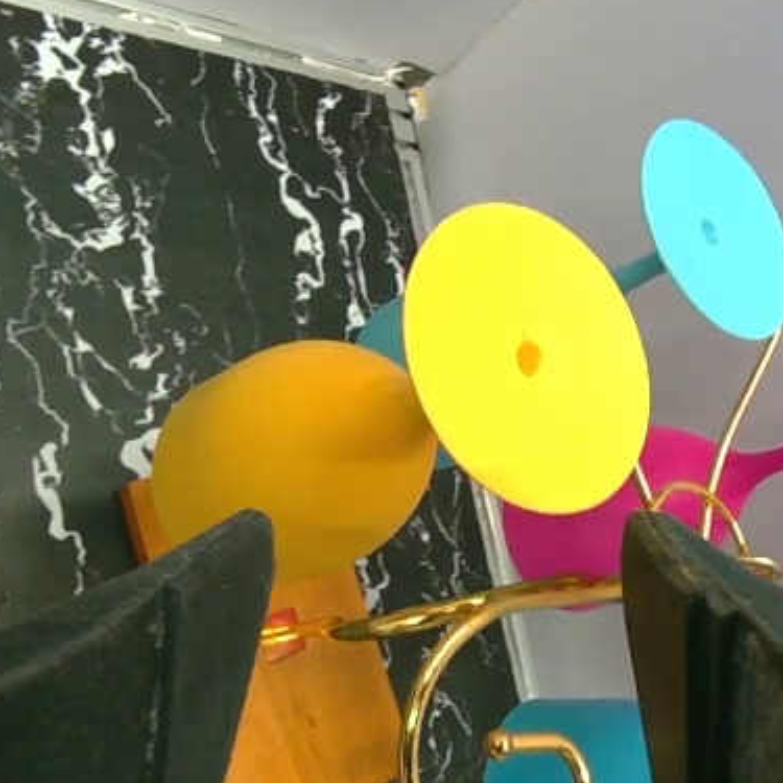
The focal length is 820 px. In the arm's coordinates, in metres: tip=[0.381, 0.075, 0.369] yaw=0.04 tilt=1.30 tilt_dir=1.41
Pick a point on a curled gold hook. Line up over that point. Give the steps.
Curled gold hook: pixel (523, 596)
Where the gripper would land: (51, 663)
Gap right in the picture: about 0.120 m
Gap up in the picture: about 0.015 m
Picture right, in the arm's axes = (cos(yaw), sin(yaw)) = (cos(0.04), sin(0.04)) = (0.999, 0.040)
Picture up, in the arm's axes = (-sin(yaw), cos(yaw)) = (-0.040, 0.999)
Move = gap right * picture right + gap up * picture up = 0.120 * (0.999, 0.040) + 0.015 * (-0.040, 0.999) = (0.119, 0.020) m
Target = tip + move = (0.381, 0.075) + (0.119, 0.020) = (0.500, 0.095) m
Distance to move = sqrt(0.119^2 + 0.020^2) = 0.121 m
Lined up to begin with (within 0.02 m)? 0.121 >= 0.02, so no
